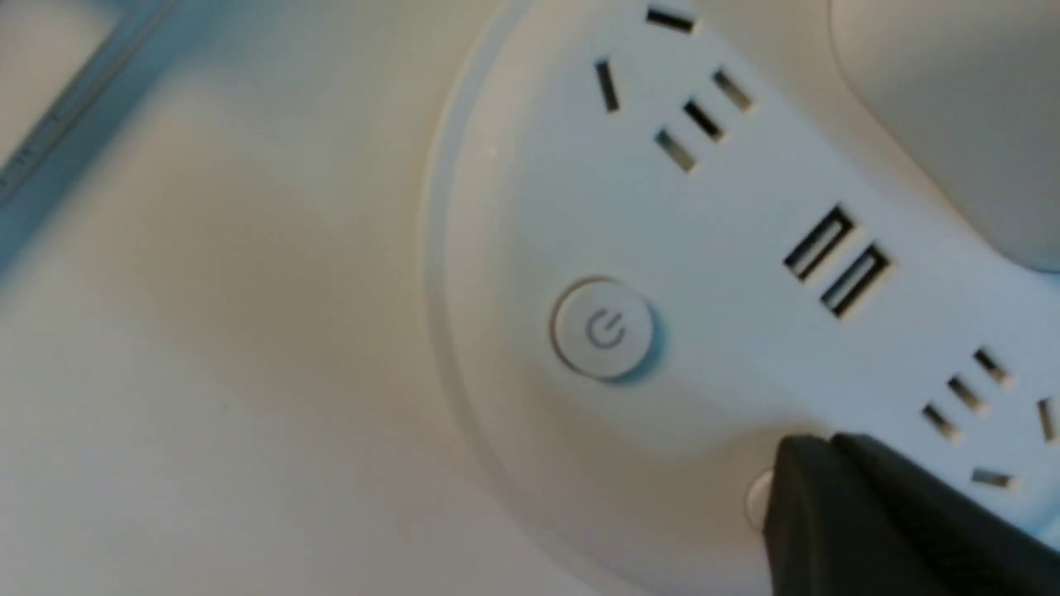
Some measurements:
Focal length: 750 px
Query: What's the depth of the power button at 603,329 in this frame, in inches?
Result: 4.3
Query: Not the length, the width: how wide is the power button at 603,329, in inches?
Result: 0.6
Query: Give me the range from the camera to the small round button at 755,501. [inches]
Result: 4.6
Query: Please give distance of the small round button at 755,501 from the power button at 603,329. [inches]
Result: 1.4
